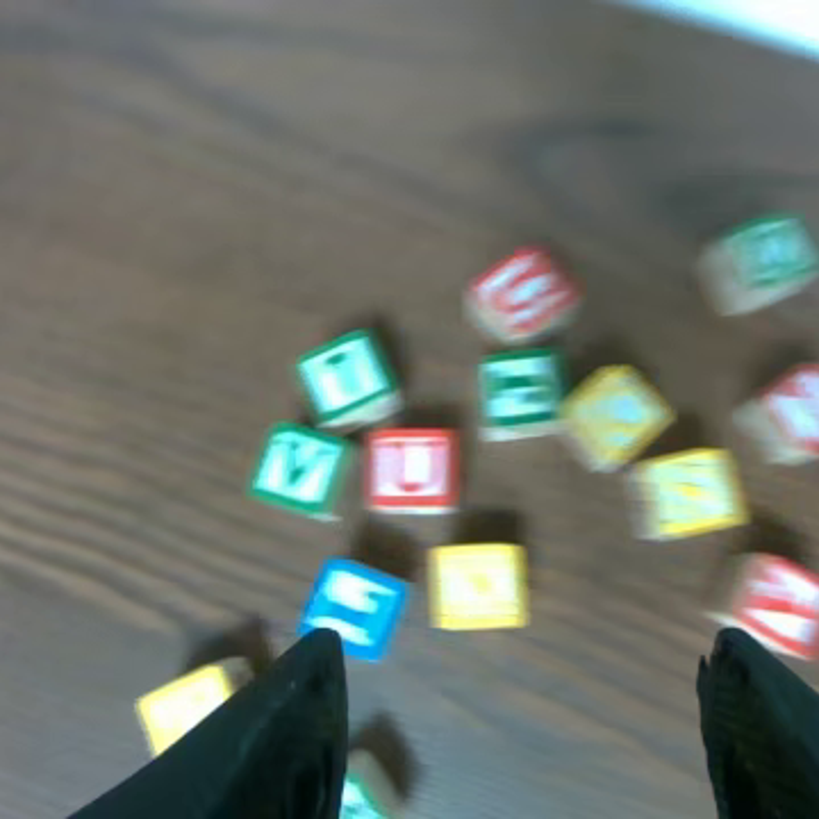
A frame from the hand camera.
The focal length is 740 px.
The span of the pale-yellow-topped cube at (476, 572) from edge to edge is 3.5 cm.
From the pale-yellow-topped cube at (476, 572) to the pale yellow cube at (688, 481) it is 8.8 cm.
